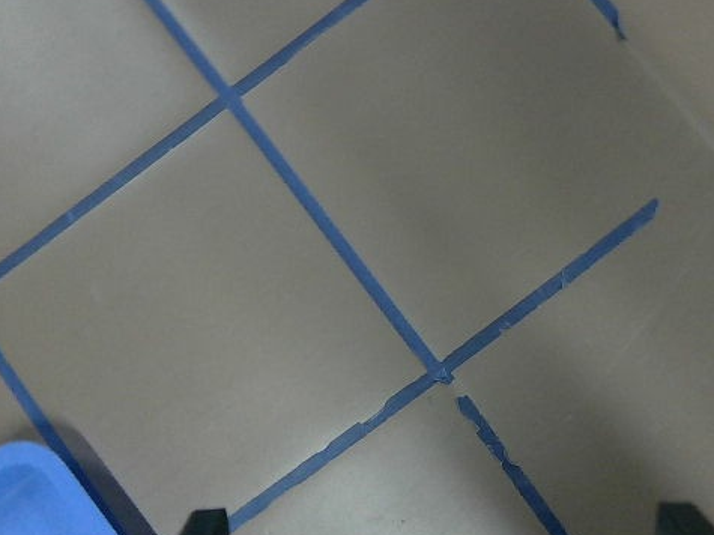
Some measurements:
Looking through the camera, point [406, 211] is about 47 centimetres away.
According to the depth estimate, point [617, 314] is 46 centimetres from the camera.
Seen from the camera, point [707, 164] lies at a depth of 46 centimetres.
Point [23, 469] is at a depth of 47 centimetres.
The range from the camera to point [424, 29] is 48 centimetres.
